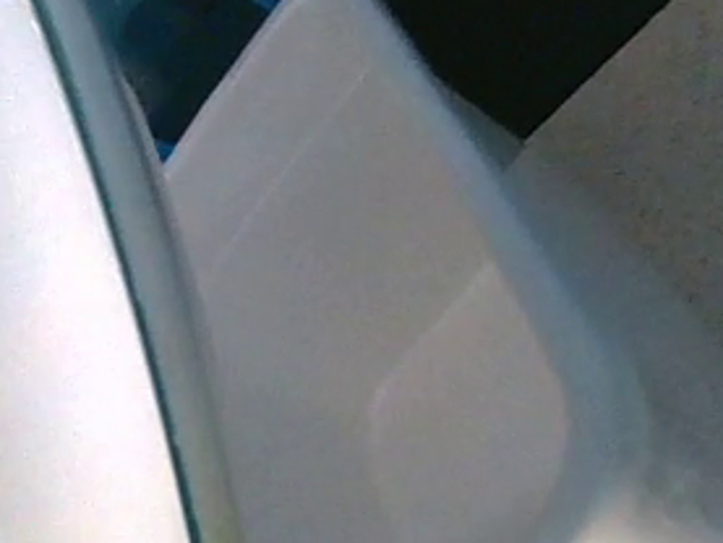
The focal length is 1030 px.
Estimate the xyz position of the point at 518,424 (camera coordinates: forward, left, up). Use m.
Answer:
(0.477, -0.071, -0.071)

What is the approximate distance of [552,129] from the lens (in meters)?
0.575

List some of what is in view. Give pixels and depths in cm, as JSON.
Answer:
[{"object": "translucent white rectangular plastic bin", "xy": [528, 465], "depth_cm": 46.2}]

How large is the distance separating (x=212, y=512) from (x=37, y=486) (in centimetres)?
11.4

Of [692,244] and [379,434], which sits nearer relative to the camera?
[692,244]

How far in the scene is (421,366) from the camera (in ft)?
1.755

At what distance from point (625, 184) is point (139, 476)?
40.8 cm

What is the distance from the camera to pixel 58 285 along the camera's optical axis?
0.147m

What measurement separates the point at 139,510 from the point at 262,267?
13.60 inches

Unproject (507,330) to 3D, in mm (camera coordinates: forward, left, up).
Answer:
(502, -69, -29)

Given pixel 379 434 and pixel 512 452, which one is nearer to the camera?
pixel 512 452

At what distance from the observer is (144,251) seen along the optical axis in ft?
0.223

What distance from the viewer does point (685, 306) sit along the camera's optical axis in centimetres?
44.3

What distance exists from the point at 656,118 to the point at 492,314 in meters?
0.122

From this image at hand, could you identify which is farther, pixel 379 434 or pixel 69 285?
pixel 379 434

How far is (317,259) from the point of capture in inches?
19.54

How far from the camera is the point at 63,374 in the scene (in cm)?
15.5

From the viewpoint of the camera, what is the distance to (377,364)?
1.758ft
